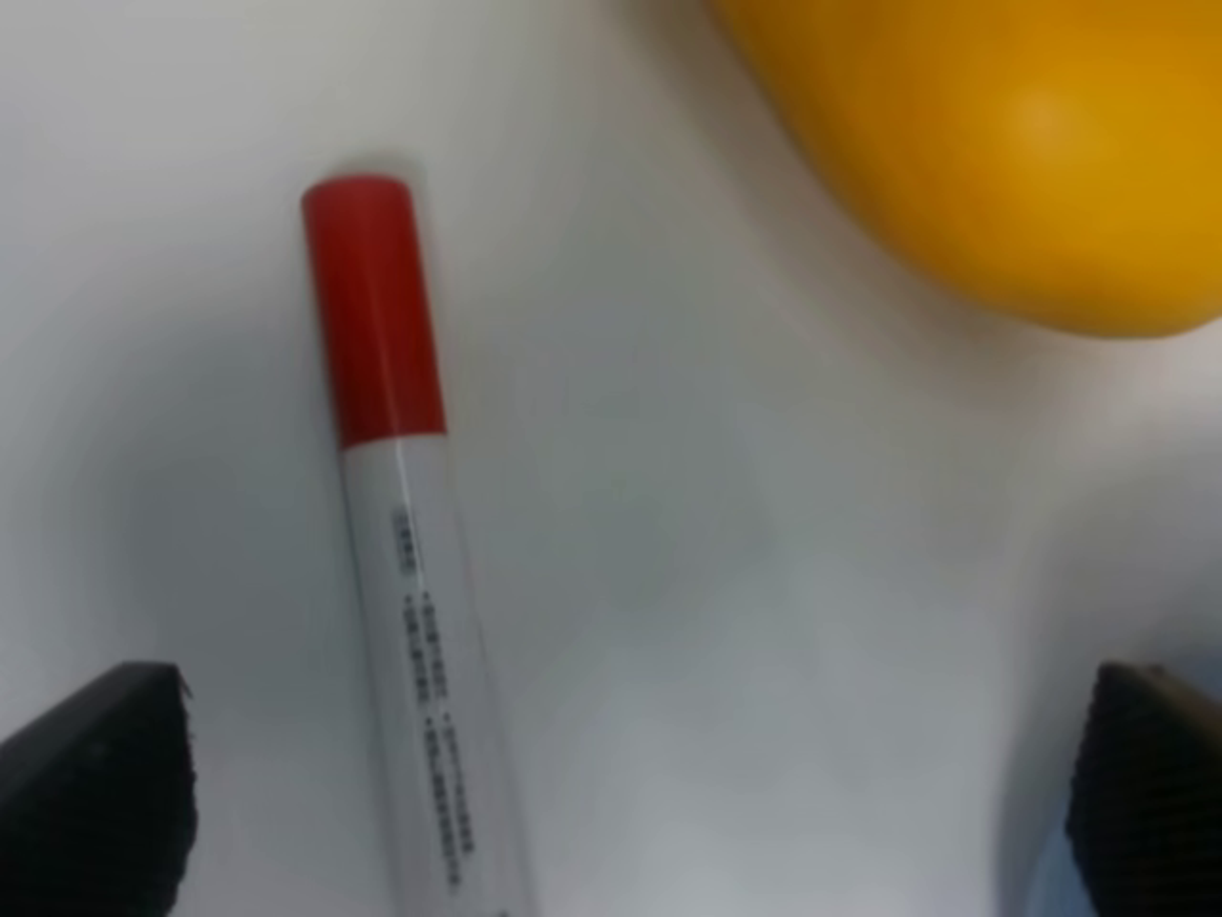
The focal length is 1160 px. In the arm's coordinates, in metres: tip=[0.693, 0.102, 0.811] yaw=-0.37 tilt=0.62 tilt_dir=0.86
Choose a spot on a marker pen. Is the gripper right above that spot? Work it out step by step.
Marker pen: at (461, 868)
Going straight down, the gripper lands at: (526, 727)
Gap right in the image ≈ -0.012 m
Gap up in the image ≈ -0.017 m
Image right, in the arm's axes = (cos(yaw), sin(yaw)) = (cos(-0.37), sin(-0.37)) = (0.932, -0.362)
Image up, in the arm's axes = (-sin(yaw), cos(yaw)) = (0.362, 0.932)
Move = gap right * image right + gap up * image up = -0.012 * (0.932, -0.362) + (-0.017) * (0.362, 0.932) = (-0.017, -0.011) m
Target = tip + move = (0.693, 0.102) + (-0.017, -0.011) = (0.676, 0.091) m
Length of the move = sqrt((-0.017)^2 + (-0.011)^2) = 0.02025 m
Lined up (within 0.02 m)? 0.02025 >= 0.02, so no
